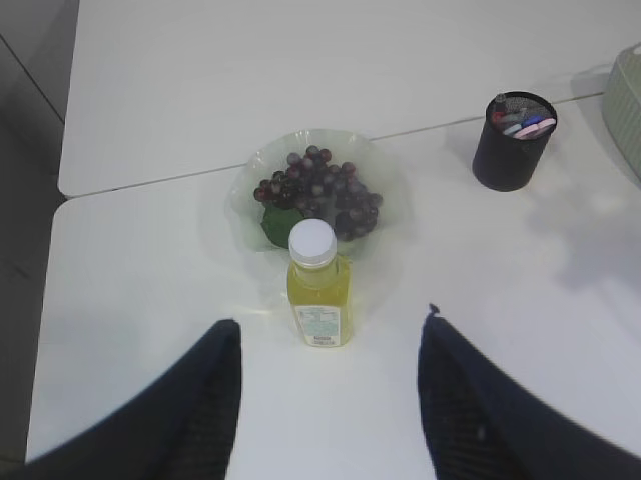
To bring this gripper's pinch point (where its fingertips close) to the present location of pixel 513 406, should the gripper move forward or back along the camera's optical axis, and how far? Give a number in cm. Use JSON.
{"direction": "back", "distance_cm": 4.1}

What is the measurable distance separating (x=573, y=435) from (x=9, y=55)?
1381mm

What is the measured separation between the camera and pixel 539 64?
0.786 m

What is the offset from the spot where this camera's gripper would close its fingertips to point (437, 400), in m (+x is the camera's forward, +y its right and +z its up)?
(-0.018, 0.022, -0.005)

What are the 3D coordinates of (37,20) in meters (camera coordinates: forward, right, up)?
(1.104, -0.630, 0.451)

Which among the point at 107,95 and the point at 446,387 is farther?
the point at 107,95

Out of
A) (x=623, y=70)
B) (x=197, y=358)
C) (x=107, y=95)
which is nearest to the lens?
(x=197, y=358)

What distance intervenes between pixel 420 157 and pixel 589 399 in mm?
363

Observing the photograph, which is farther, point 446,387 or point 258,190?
point 258,190

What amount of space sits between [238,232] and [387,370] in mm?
264

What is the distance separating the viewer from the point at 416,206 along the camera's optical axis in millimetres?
663

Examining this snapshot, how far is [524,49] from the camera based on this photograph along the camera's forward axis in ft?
2.645

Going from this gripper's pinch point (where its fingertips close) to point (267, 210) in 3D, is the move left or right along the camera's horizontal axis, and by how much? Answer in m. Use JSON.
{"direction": "left", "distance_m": 0.068}

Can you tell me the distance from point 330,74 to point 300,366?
0.481 metres

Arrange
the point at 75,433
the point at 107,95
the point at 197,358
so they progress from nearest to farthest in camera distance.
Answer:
1. the point at 197,358
2. the point at 75,433
3. the point at 107,95

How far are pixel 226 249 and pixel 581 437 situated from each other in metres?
0.601

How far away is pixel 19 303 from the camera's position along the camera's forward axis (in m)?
1.180

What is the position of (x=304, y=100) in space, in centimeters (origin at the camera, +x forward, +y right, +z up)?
(78.6, -2.5, 19.6)

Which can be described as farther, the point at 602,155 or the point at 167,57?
the point at 167,57

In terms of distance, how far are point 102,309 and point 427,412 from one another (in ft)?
1.943

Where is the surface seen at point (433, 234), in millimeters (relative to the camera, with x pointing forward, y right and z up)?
(638, 145, -15)

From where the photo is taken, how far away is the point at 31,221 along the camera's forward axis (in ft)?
4.312

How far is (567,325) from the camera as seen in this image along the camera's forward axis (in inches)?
22.12

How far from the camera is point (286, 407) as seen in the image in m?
0.539

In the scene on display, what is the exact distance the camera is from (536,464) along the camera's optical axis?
6.4cm

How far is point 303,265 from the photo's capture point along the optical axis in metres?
0.416

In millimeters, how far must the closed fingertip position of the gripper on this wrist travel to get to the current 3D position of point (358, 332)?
469
